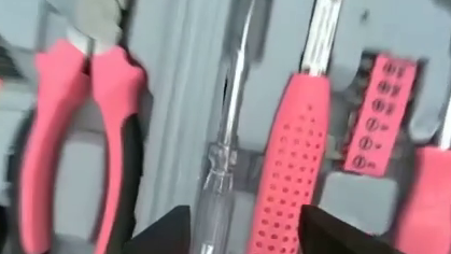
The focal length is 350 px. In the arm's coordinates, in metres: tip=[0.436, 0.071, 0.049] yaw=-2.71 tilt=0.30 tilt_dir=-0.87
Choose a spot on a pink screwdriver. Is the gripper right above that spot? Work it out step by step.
Pink screwdriver: at (285, 179)
Spot straight below the gripper: (244, 200)
Error right in the image ≈ 0.016 m
Error up in the image ≈ 0.009 m
Image right, in the arm's axes = (cos(yaw), sin(yaw)) = (cos(-2.71), sin(-2.71)) = (-0.908, -0.418)
Image up, in the arm's axes = (-sin(yaw), cos(yaw)) = (0.418, -0.908)
Move = error right × image right + error up × image up = 0.016 × (-0.908, -0.418) + 0.009 × (0.418, -0.908) = (-0.011, -0.015) m
Goal = tip + move = (0.436, 0.071) + (-0.011, -0.015) = (0.425, 0.056) m
Length of the move = √((-0.011)² + (-0.015)²) = 0.019 m
Lined up (within 0.02 m)? 0.019 < 0.02, so yes
